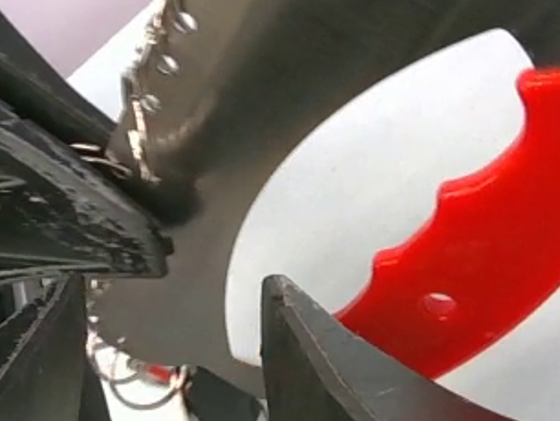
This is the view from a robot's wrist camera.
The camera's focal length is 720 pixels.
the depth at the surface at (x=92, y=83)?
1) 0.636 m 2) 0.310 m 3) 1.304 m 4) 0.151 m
1)
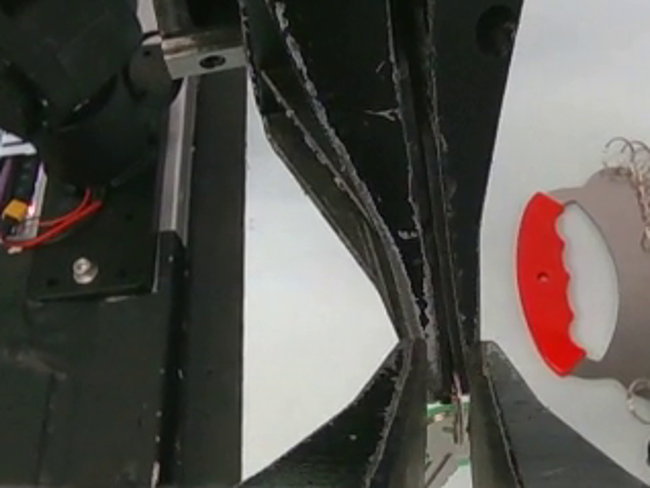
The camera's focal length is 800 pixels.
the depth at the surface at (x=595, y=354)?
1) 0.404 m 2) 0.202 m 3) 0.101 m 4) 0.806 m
1)
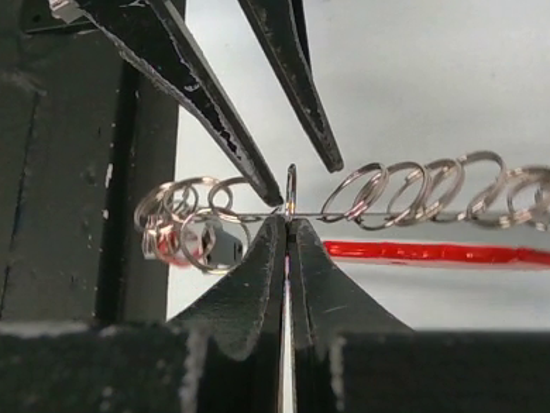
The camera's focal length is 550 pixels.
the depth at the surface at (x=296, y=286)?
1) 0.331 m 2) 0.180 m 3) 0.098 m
3)
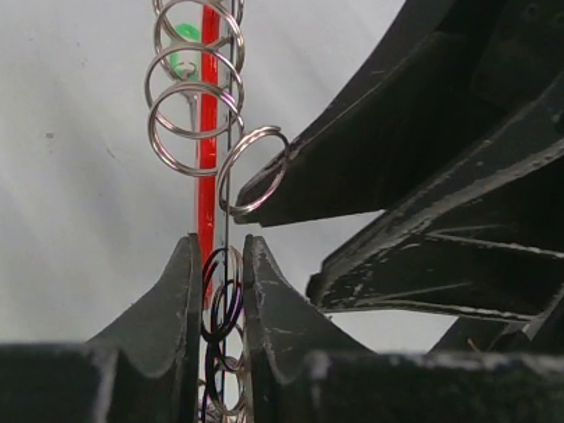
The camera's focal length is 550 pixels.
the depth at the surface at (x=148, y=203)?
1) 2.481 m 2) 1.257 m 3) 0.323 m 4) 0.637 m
3)
